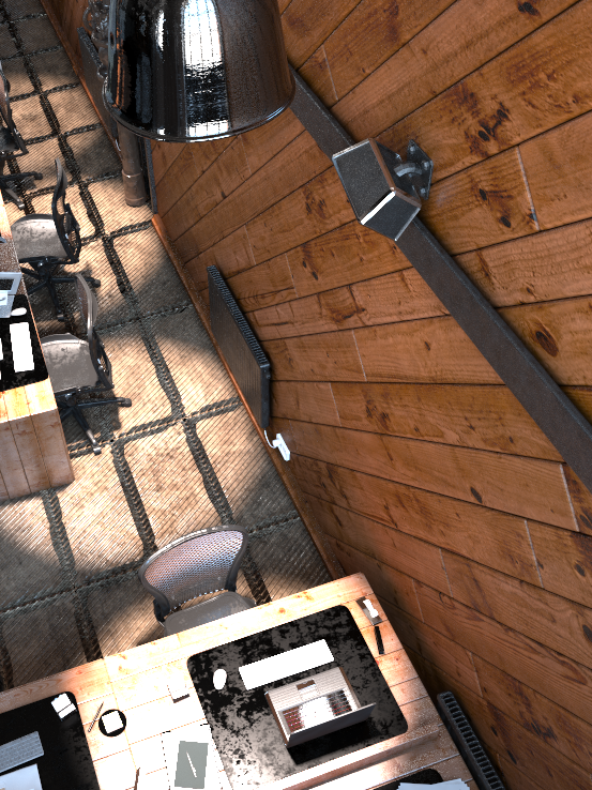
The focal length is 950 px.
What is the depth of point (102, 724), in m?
4.361
